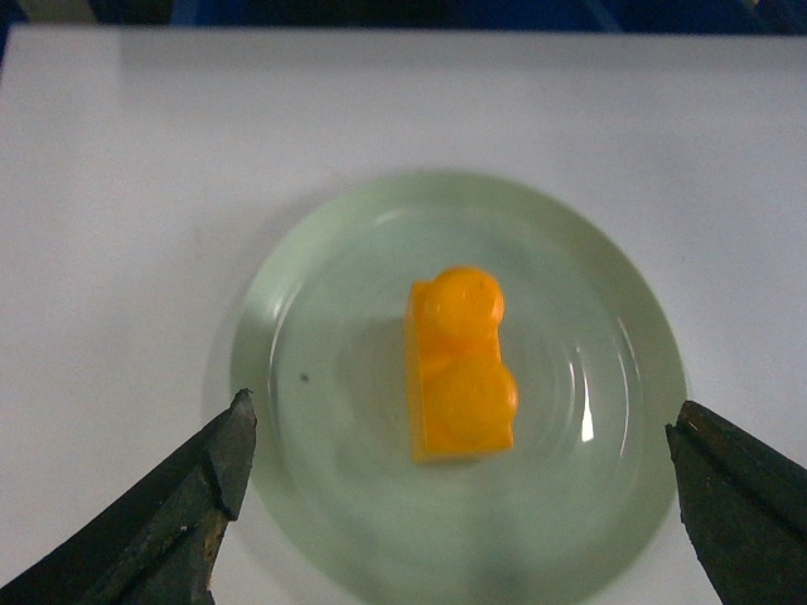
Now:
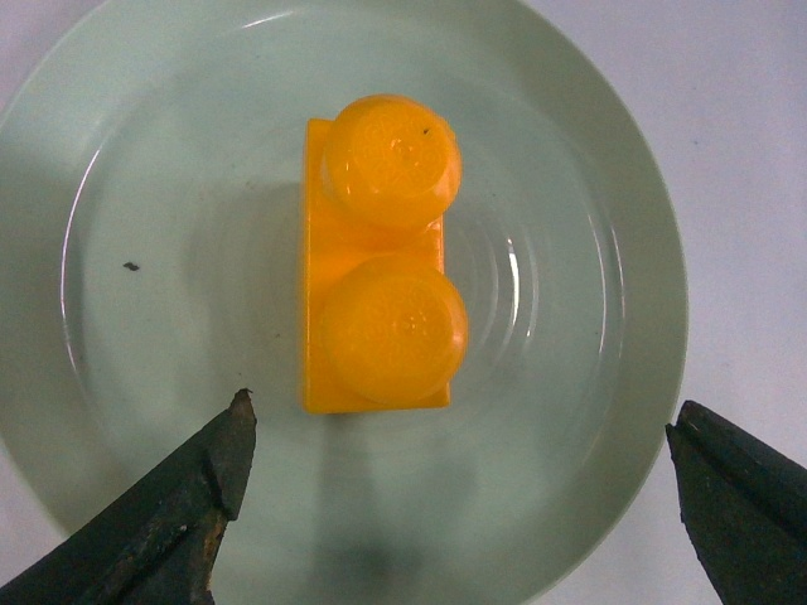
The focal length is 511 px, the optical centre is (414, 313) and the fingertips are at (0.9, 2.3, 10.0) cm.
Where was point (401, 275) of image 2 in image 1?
[476, 364]
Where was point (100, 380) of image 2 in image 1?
[290, 450]
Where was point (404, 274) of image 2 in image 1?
[477, 363]
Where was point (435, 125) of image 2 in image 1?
[487, 280]
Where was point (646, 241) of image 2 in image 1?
[648, 335]
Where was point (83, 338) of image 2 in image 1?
[279, 425]
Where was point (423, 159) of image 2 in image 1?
[481, 299]
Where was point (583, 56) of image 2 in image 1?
[585, 219]
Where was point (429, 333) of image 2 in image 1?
[495, 394]
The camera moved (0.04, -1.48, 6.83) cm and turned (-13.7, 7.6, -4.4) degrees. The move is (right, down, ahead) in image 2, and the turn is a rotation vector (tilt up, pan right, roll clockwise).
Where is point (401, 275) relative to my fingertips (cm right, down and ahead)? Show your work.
Same point in image 1: (476, 364)
Lens distortion: small
Corrected for the turn = (476, 364) rotated by (13.7, -7.6, 4.4) degrees = (408, 243)
Parallax in y = 243 − 275 = -32 px
Pixels from centre = 243 − 313 = -70 px
Depth = (focal length × move down − pixels from centre × move ahead) / parallax = (511 × (-1.48) − (-70) × 6.83) / (-32) = (-756.28 − (-478.1)) / (-32) = -278.18 / (-32) = 8.7 cm
Right of the camera = (x − centre x) × depth / focal length = (401 − 414) × 8.7 / 511 = -0.2 cm
Down from the camera = (y − centre y) × depth / focal length = (275 − 313) × 8.7 / 511 = -0.6 cm
From the fingertips = (right, down, depth) − fingertips = (-0.2, -0.6, 8.7) − (0.9, 2.3, 10.0) = (-1.1, -2.9, -1.3) cm
Would closing now pinch that exact spot? no
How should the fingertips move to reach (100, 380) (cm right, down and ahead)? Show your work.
Same point in image 1: (290, 450)
Lens distortion: small
Corrected for the turn = (290, 450) rotated by (13.7, -7.6, 4.4) degrees = (215, 315)
Parallax in x = 215 − 100 = 115 px
Pixels from centre = 215 − 414 = -199 px
Depth = (focal length × move right − pixels from centre × move ahead) / parallax = (511 × 0.04 − (-199) × 6.83) / 115 = (20.44 − (-1359.17)) / 115 = 1379.61 / 115 = 12.0 cm
Right of the camera = (x − centre x) × depth / focal length = (100 − 414) × 12.0 / 511 = -7.4 cm
Down from the camera = (y − centre y) × depth / focal length = (380 − 313) × 12.0 / 511 = 1.6 cm
From the fingertips = (right, down, depth) − fingertips = (-7.4, 1.6, 12.0) − (0.9, 2.3, 10.0) = (-8.3, -0.7, 2.0) cm
Would closing now pinch that exact spot? no
